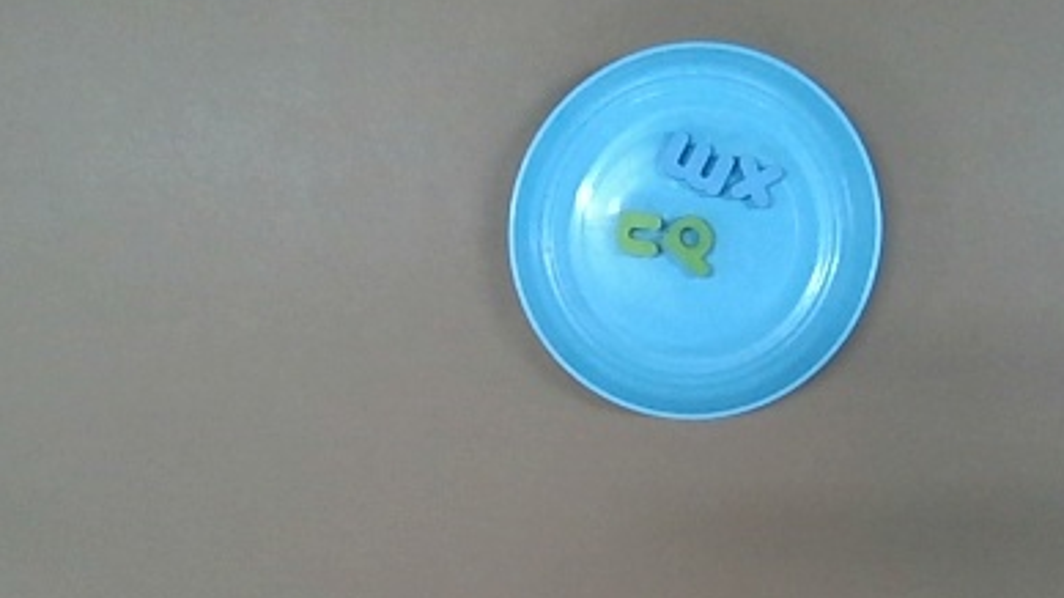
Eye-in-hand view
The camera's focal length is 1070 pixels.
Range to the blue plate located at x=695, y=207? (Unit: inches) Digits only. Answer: 23.1
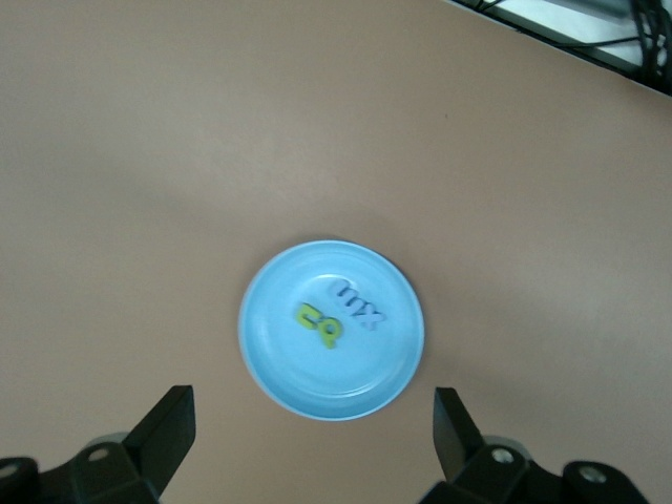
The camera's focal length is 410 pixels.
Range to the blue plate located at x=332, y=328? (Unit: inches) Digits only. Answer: 18.1
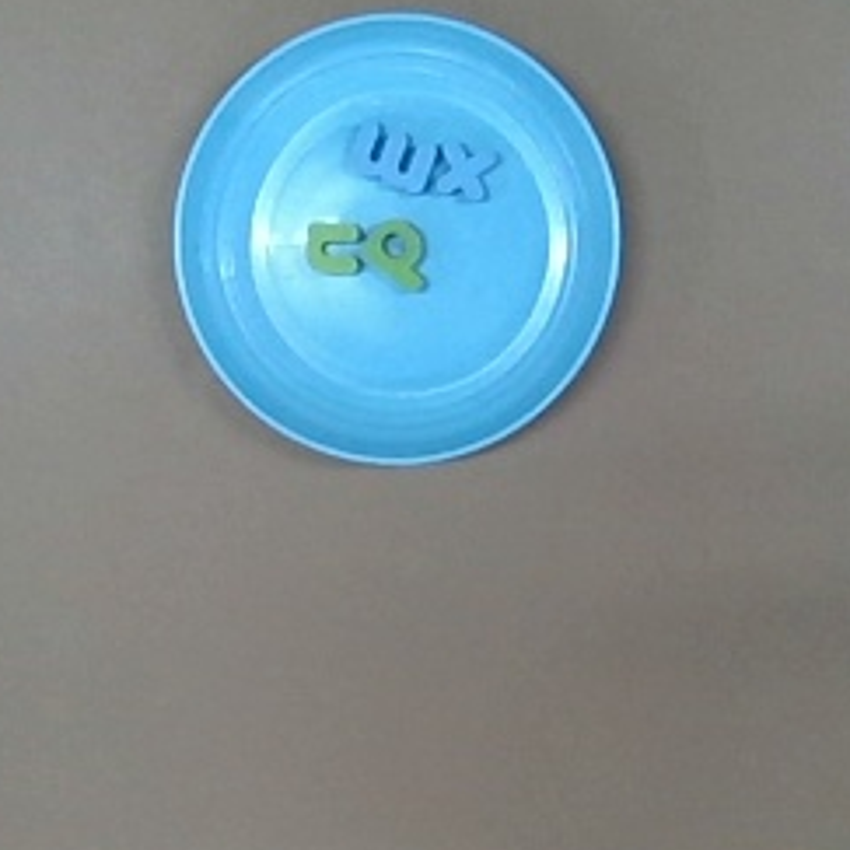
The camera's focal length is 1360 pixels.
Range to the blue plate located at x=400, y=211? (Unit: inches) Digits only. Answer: 24.5
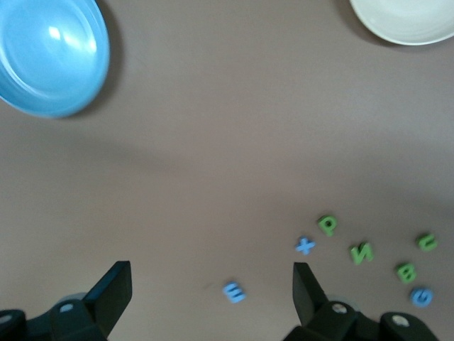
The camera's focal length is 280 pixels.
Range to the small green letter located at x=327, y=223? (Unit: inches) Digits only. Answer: 17.7
